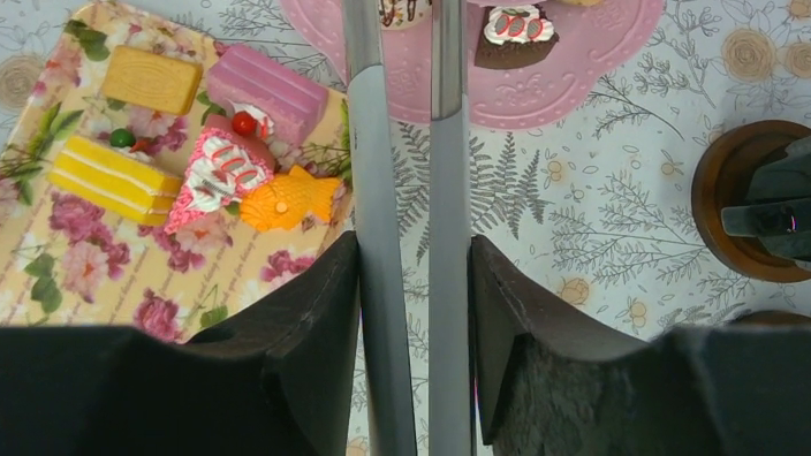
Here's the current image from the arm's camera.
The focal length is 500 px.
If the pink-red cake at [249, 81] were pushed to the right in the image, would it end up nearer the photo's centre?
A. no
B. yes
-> B.
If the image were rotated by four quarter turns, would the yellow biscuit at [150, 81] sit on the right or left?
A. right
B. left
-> B.
